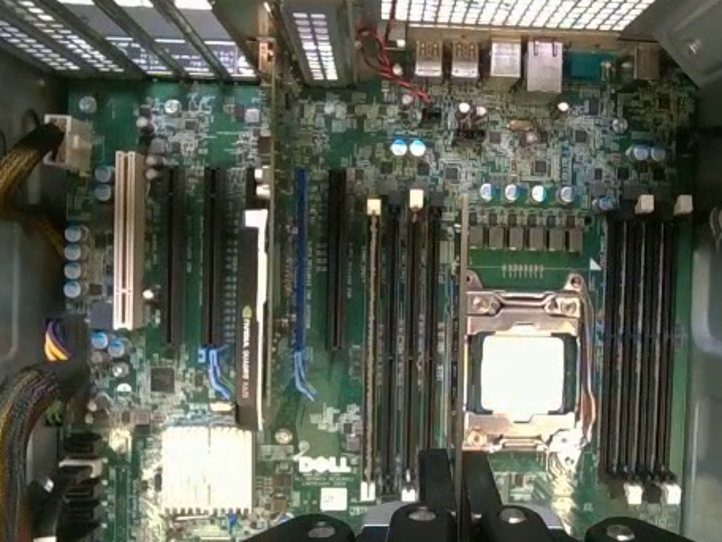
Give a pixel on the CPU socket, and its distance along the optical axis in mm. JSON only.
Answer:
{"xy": [523, 374], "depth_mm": 312}

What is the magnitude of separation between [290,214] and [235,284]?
0.184ft

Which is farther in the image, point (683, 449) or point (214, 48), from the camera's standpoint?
point (683, 449)

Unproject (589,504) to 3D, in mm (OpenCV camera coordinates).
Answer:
(120, 123, 317)

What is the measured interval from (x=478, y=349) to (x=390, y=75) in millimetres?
142

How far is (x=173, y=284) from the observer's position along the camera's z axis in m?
0.31

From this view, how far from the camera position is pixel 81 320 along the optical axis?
0.32 m

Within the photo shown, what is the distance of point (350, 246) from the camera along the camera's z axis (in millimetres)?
319

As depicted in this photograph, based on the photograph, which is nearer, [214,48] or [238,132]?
[214,48]

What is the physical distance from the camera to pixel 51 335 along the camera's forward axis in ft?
0.95

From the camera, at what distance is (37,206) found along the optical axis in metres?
0.30

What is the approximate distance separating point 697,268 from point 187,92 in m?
0.28

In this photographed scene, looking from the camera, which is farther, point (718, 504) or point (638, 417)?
point (638, 417)

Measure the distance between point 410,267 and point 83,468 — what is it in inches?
7.44

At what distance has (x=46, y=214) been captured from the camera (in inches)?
12.18

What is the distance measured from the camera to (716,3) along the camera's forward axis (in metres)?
0.22

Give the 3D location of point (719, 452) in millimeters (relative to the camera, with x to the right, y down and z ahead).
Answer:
(175, 89, 289)

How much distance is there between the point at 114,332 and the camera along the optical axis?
0.32 meters
